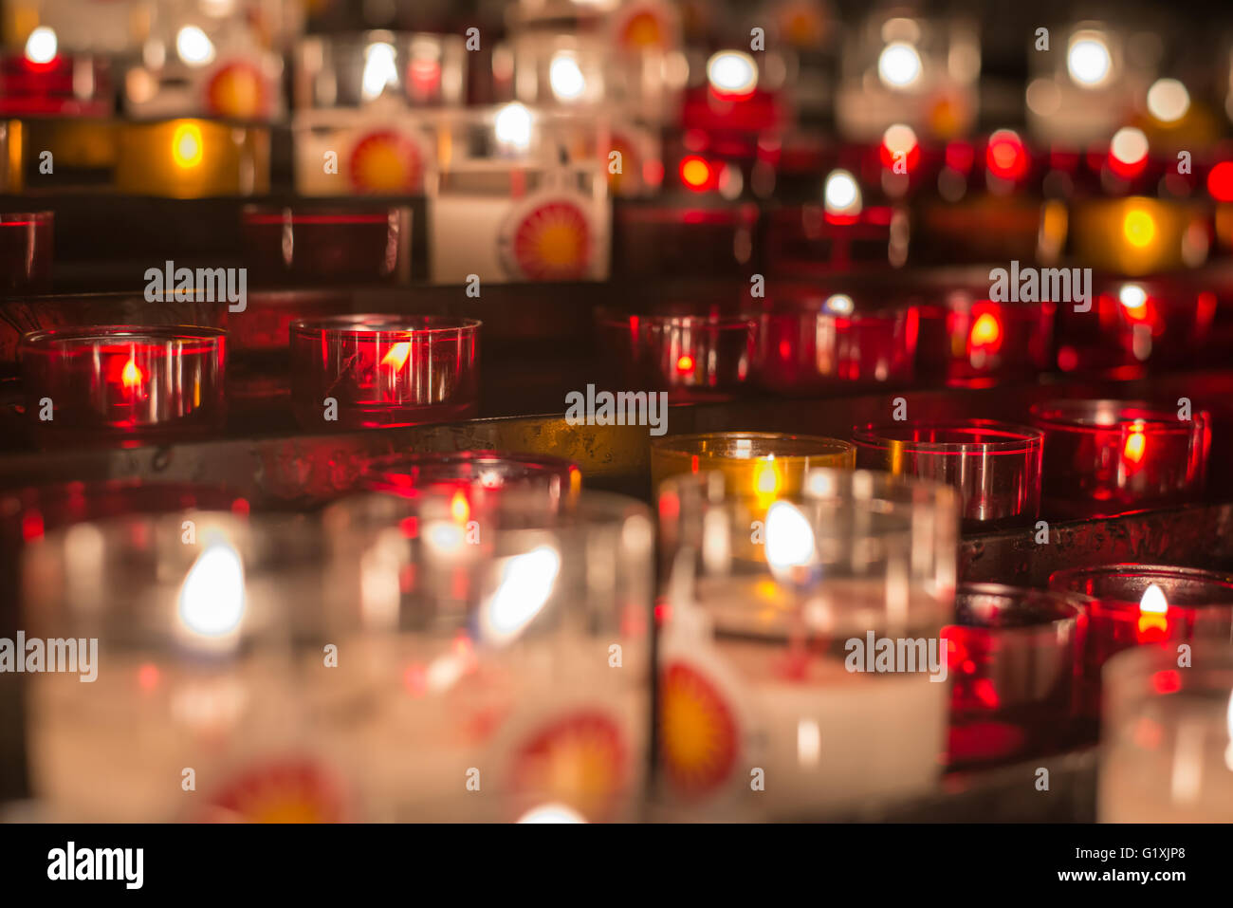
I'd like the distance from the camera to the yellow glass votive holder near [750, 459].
55.5 centimeters, roughly.
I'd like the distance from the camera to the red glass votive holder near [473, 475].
51.5 centimeters, roughly.
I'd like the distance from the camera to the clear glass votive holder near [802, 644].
45.6 centimeters, roughly.
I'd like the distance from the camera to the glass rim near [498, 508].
45.7 centimeters, roughly.
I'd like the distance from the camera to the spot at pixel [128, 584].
41.9 centimeters, roughly.
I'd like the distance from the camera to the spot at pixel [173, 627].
41.3 centimeters, roughly.
